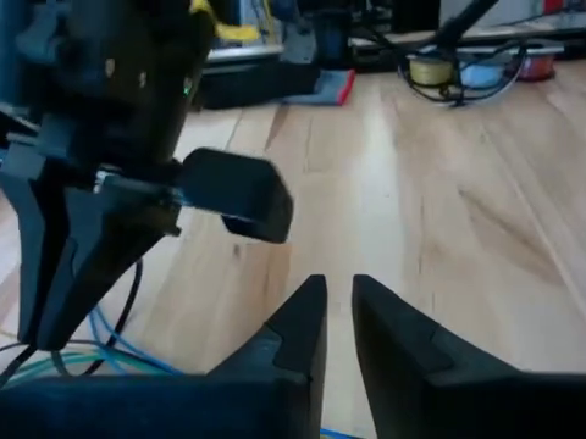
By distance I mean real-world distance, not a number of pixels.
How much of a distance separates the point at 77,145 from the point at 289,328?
0.475 ft

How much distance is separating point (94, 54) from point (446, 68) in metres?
0.462

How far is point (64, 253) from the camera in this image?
188mm

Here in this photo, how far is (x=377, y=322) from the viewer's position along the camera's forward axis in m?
0.080

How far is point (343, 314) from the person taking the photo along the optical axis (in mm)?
260

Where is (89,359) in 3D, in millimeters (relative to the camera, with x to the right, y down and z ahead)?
(-134, 92, 261)

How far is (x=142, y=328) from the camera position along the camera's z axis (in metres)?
0.274

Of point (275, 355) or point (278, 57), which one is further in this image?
point (278, 57)

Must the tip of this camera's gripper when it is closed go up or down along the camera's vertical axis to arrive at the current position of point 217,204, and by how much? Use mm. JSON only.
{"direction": "up", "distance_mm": 26}

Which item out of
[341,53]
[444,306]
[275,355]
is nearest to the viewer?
[275,355]

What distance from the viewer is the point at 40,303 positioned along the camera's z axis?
18.8 centimetres

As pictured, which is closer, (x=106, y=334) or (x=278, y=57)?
(x=106, y=334)

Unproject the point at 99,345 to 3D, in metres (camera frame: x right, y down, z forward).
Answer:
(-0.130, 0.085, 0.267)

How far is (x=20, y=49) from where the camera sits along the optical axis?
5.10 inches

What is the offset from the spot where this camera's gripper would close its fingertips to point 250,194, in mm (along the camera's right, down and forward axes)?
(-30, -30, 54)

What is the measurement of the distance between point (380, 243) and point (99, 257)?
198 mm

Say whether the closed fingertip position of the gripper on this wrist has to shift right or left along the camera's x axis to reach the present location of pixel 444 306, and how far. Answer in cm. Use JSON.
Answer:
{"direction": "right", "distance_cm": 8.6}

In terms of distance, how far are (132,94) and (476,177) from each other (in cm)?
30.0

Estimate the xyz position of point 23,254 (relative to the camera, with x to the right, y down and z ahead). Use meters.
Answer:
(-0.127, 0.016, 0.188)

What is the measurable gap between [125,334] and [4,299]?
0.401ft

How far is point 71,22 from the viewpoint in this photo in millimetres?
136

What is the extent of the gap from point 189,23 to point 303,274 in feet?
0.579

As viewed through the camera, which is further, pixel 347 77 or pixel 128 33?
pixel 347 77

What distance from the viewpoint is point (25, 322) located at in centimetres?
18.6

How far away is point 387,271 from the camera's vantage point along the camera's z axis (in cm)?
28.3

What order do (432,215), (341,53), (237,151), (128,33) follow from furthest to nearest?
(341,53), (237,151), (432,215), (128,33)

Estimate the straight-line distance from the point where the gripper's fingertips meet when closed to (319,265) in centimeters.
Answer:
18.8
